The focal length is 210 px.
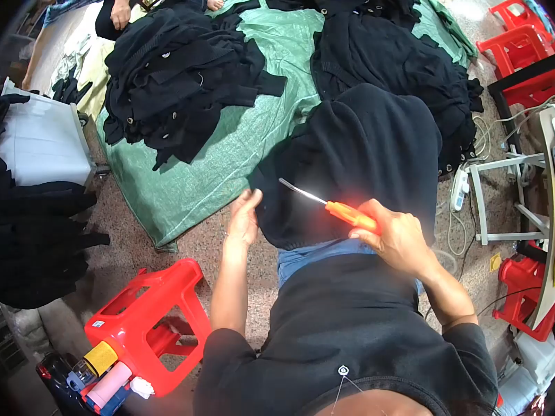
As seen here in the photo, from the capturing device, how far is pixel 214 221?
813 millimetres

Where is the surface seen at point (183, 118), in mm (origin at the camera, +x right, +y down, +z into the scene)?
(-319, -303, 631)

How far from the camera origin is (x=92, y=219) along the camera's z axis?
2.996 ft

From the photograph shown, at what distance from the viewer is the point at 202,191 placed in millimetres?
801

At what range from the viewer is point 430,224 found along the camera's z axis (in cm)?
36.8

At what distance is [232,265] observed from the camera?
1.356 feet

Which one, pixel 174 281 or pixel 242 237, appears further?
pixel 174 281

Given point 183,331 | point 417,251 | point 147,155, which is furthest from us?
point 183,331

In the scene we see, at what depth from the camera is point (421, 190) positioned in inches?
13.76

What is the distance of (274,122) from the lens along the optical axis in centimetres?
73.4

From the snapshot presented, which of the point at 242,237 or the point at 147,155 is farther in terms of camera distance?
the point at 147,155

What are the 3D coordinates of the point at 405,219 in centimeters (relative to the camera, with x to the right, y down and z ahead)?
(18.6, 1.6, 27.0)

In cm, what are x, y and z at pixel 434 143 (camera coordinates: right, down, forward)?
(31.2, -13.1, 32.8)

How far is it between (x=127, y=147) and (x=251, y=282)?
2.787ft

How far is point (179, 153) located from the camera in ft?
2.473

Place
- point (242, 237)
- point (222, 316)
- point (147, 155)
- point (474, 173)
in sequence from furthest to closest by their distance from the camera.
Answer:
point (147, 155) > point (474, 173) > point (242, 237) > point (222, 316)

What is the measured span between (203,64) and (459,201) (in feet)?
3.473

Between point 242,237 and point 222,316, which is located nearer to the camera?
point 222,316

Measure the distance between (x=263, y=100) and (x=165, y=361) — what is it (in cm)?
151.9

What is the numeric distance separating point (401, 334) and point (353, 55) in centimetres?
78.2

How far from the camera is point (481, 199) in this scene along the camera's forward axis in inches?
22.49

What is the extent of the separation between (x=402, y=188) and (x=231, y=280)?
0.378m

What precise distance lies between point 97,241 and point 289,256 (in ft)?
3.697
